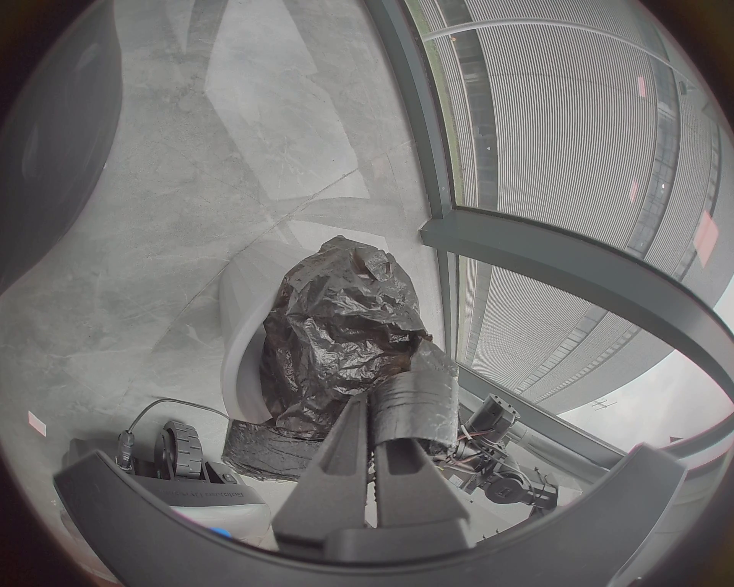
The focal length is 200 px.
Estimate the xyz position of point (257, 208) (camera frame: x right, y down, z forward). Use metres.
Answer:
(-0.180, -0.144, 0.283)

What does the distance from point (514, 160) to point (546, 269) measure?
292 mm

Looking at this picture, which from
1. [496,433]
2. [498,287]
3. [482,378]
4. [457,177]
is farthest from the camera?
[482,378]

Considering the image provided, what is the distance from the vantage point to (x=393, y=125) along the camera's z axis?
1.274ft

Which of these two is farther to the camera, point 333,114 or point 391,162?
point 391,162

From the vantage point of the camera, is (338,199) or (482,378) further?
(482,378)

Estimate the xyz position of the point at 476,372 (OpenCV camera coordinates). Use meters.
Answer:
(0.950, 0.674, 1.528)

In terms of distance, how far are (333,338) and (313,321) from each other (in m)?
0.013

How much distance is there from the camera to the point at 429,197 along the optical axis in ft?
1.900

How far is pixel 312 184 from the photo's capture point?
330 mm

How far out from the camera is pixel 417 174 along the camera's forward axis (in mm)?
512

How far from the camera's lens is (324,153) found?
0.318 metres

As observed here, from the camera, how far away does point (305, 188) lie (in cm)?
32.5

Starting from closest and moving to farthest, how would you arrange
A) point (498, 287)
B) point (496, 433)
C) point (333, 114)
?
point (496, 433), point (333, 114), point (498, 287)

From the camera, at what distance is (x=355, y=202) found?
41.3 cm

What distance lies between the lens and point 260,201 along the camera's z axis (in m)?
0.282

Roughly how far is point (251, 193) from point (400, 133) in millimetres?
393

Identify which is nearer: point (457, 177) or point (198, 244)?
point (198, 244)

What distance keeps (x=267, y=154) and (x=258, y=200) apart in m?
0.078

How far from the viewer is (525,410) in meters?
1.226

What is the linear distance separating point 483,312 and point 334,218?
2.985 ft

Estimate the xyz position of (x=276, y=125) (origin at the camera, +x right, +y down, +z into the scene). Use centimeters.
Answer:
(-14.7, -27.5, 24.0)

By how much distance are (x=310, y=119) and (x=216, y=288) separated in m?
0.337
